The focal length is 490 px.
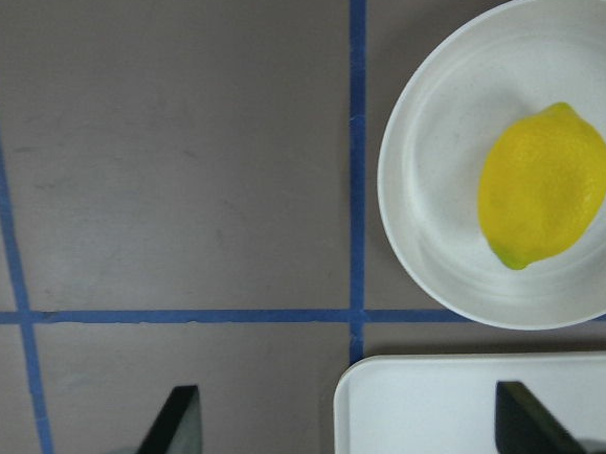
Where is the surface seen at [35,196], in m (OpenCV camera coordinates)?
(-0.180, -0.021, 0.328)

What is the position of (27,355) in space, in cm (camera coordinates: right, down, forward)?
(-20.2, 9.4, 36.1)

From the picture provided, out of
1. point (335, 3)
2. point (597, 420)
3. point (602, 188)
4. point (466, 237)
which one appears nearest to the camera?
point (602, 188)

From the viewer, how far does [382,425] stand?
1.183 feet

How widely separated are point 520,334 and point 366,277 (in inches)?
4.56

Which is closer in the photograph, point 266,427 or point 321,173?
point 321,173

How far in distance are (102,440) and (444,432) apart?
0.259 meters

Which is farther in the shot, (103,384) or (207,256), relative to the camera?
(103,384)

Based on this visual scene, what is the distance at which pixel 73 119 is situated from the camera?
31.4 centimetres

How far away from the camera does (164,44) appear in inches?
11.75

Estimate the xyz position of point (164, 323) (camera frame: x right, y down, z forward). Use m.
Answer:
(-0.098, 0.069, 0.349)

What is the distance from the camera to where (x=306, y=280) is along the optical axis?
1.100 feet

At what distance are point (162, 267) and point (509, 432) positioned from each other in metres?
0.256

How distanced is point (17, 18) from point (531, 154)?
31.3 centimetres

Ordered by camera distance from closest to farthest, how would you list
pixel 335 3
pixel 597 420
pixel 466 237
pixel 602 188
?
pixel 602 188
pixel 335 3
pixel 466 237
pixel 597 420

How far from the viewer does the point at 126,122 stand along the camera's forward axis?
0.312 m

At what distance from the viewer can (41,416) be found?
1.229ft

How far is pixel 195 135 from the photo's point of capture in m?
0.312

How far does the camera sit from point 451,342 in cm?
34.3

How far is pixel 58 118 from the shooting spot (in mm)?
314

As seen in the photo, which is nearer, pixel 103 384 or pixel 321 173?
pixel 321 173

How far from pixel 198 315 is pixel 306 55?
0.190 m

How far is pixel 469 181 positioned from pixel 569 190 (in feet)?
0.224
